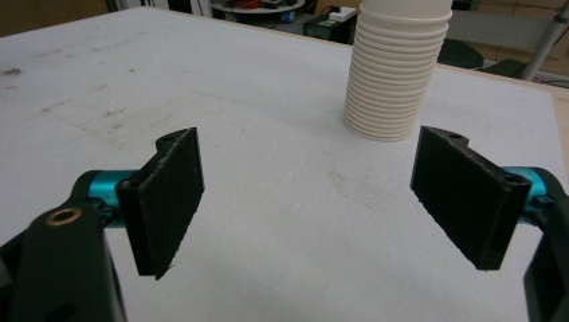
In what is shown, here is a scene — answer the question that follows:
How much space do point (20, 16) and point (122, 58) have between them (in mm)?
1552

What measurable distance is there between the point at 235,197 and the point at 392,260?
117 mm

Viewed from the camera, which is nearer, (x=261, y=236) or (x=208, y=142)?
(x=261, y=236)

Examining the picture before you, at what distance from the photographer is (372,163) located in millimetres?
252

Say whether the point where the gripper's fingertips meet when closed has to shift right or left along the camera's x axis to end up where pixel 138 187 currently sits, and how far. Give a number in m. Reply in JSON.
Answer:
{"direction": "left", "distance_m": 0.044}

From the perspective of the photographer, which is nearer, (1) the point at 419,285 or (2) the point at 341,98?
(1) the point at 419,285

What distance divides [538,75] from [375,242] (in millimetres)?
2539

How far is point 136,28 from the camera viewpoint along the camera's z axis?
541 mm

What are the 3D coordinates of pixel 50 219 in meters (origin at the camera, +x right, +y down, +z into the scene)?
(-0.052, 0.013, 0.064)

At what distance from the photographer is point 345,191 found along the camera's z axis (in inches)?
8.90

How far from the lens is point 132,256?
0.598 ft

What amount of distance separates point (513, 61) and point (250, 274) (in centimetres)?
257.7

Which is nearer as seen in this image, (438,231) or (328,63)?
(438,231)

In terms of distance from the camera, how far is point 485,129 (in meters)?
0.29

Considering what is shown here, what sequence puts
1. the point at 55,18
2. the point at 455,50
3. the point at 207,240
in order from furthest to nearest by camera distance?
the point at 55,18 → the point at 455,50 → the point at 207,240

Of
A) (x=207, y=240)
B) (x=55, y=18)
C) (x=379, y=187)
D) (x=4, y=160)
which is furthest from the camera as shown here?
(x=55, y=18)

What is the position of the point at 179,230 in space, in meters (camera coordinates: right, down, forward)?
(-0.032, 0.021, 0.089)

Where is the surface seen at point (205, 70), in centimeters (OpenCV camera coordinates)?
(-10.8, -12.4, 39.9)

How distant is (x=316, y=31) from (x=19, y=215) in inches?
63.78

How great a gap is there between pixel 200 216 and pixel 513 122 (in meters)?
0.33

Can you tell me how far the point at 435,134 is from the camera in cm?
10.0

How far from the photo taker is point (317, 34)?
5.235 feet

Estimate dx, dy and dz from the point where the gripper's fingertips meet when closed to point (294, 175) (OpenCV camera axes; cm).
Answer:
(-0.1, 0.5, 12.7)

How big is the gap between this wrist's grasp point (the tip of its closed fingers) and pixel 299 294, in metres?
0.09

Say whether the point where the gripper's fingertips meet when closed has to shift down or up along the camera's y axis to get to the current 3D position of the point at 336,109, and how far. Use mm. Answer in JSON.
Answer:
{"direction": "up", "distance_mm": 63}

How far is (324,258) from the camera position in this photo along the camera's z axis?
0.600 ft

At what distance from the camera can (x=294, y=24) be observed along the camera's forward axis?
2807 millimetres
